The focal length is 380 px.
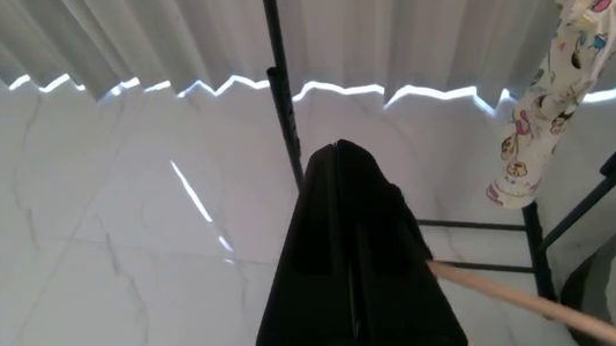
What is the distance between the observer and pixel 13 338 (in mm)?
1190

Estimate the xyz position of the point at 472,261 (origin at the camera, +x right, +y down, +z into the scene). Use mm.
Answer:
(533, 286, 1212)

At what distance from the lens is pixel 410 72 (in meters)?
1.628

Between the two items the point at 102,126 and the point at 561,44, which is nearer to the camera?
the point at 561,44

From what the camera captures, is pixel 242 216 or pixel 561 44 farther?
pixel 242 216

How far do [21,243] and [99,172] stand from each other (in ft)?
1.228

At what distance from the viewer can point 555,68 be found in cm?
61.9

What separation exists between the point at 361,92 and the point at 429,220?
0.654 metres

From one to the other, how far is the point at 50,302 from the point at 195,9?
118.5cm

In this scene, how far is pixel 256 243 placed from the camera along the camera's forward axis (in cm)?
131.2

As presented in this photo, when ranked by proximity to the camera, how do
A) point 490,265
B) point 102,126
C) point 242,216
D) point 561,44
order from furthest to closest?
point 102,126 → point 242,216 → point 490,265 → point 561,44

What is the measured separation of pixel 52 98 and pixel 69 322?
1.133m

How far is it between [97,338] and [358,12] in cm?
144.4

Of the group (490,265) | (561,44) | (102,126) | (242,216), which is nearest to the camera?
(561,44)

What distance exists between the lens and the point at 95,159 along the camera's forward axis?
62.03 inches

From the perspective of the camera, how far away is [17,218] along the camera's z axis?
1448 millimetres

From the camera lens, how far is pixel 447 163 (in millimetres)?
1417

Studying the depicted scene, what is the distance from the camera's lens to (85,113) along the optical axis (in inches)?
67.89

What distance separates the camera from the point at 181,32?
156.0cm

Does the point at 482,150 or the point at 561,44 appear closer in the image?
the point at 561,44

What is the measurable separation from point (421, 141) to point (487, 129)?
26.6cm

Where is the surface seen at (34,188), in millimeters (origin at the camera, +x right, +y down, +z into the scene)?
(-1126, 64, 1521)

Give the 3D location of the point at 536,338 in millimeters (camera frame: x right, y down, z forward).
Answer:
(660, 477, 1076)
